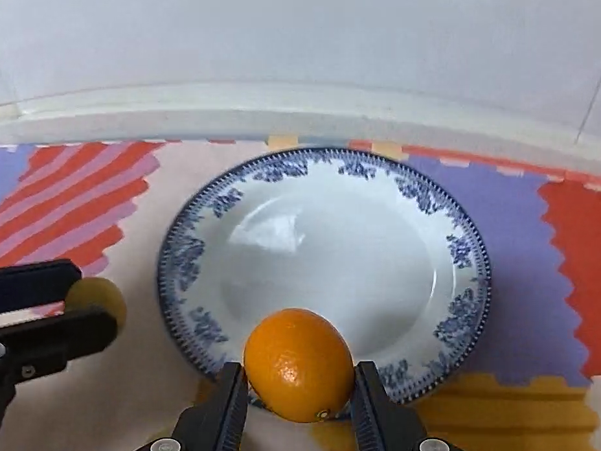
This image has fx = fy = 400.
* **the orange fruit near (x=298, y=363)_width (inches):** 1.2
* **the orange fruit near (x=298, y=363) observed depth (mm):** 108
